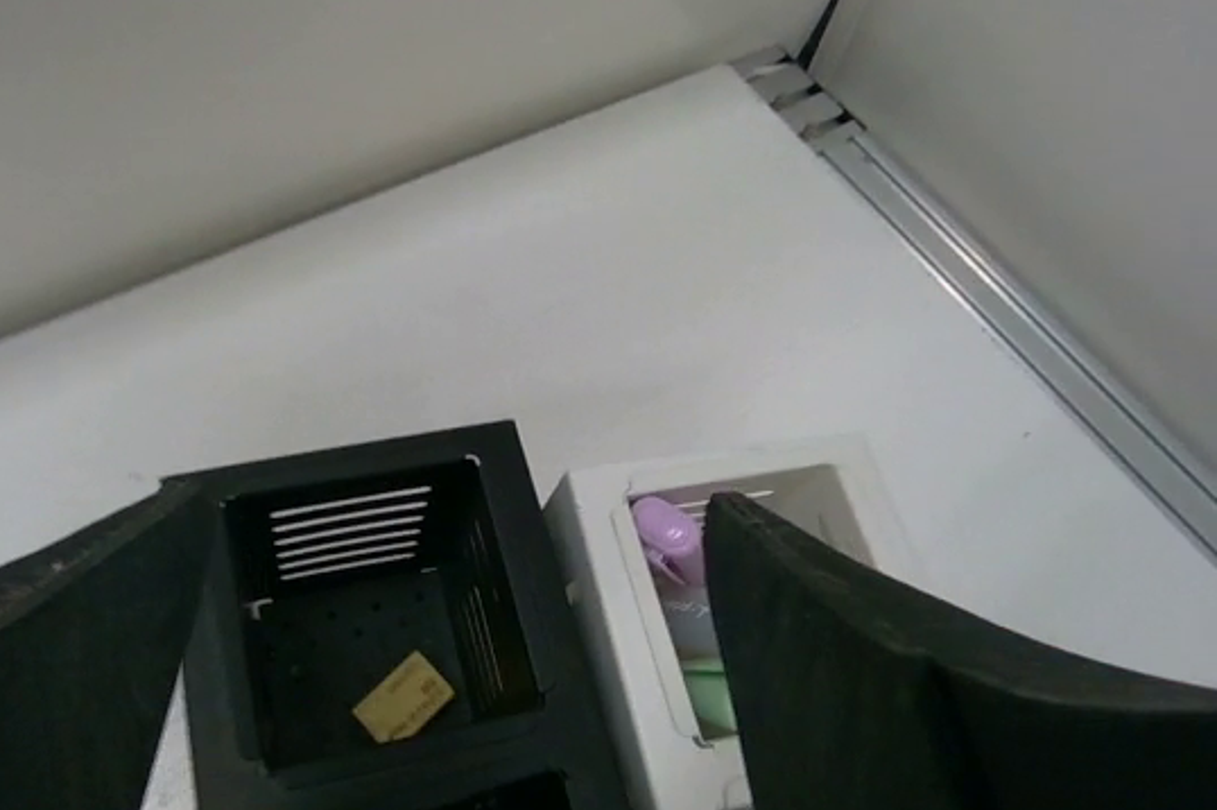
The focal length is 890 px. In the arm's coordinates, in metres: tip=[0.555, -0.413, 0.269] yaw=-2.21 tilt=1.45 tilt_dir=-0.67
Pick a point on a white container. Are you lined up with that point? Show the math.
White container: pixel (822, 483)
Where the gripper would land if lowered vertically: (360, 755)
Error right in the image ~ 0.136 m
Error up in the image ~ 0.067 m
Image right, in the arm's axes = (cos(yaw), sin(yaw)) = (cos(-2.21), sin(-2.21)) = (-0.597, -0.803)
Image up, in the arm's axes = (-sin(yaw), cos(yaw)) = (0.803, -0.597)
Move = error right * image right + error up * image up = 0.136 * (-0.597, -0.803) + 0.067 * (0.803, -0.597) = (-0.027, -0.149) m
Goal = tip + move = (0.555, -0.413) + (-0.027, -0.149) = (0.528, -0.562) m
Length of the move = sqrt((-0.027)**2 + (-0.149)**2) = 0.151 m
Lined up (within 0.02 m)? 0.151 >= 0.02, so no
